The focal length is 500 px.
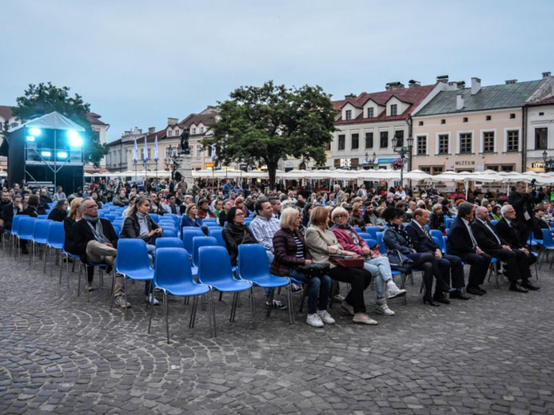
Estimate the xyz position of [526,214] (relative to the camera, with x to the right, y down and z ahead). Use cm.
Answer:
(582, 16, 1182)

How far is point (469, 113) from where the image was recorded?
42307 mm

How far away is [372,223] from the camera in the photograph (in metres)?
12.2

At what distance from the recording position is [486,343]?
5.67 metres

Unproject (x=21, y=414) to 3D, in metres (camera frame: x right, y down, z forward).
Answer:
(-1.92, 1.55, 3.67)

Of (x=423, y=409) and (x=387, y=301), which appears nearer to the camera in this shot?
(x=423, y=409)

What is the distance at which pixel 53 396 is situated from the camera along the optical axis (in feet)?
13.1

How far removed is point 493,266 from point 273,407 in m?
7.37

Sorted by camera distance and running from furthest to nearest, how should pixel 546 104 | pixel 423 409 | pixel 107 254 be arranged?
1. pixel 546 104
2. pixel 107 254
3. pixel 423 409

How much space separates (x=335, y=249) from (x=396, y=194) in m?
16.8

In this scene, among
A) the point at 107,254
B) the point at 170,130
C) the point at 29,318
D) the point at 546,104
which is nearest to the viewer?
the point at 29,318

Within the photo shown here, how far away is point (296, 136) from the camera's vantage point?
35973 millimetres

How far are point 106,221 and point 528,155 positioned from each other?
38.5m

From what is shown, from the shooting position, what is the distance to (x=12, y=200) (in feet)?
43.7

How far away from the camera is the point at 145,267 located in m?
7.07

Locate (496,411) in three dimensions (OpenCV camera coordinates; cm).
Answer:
(172, 160, 396)

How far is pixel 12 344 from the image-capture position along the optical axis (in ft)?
17.1

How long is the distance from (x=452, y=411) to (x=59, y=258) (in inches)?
374

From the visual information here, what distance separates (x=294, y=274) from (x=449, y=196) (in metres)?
21.0

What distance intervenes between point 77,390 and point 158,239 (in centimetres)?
375

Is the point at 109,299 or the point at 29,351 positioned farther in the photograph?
the point at 109,299

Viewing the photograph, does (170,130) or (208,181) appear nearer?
(208,181)

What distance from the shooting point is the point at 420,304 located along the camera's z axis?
7.66 metres
